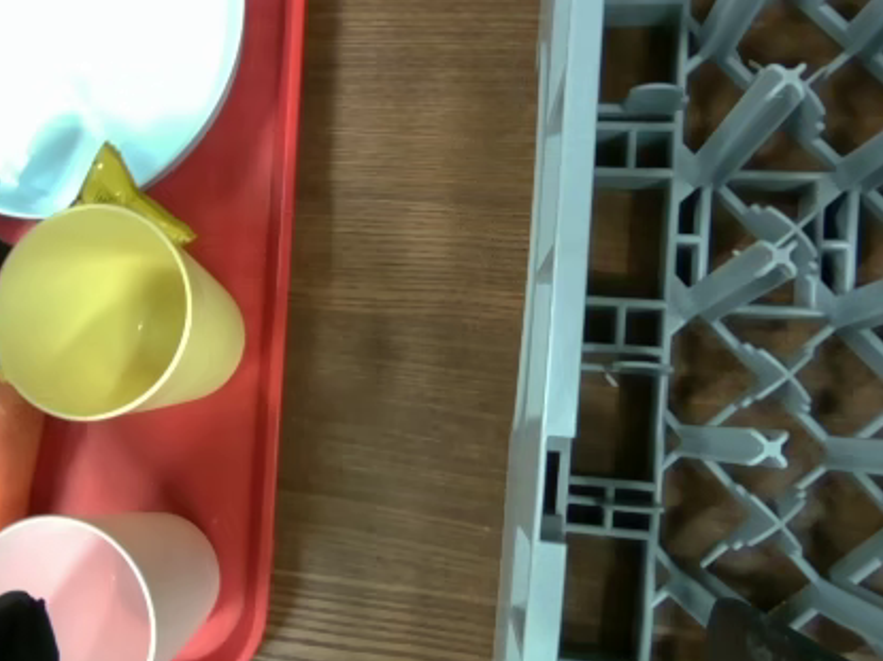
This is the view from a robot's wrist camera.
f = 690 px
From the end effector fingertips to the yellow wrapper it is 0.260 meters.
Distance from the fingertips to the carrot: 0.260 meters.
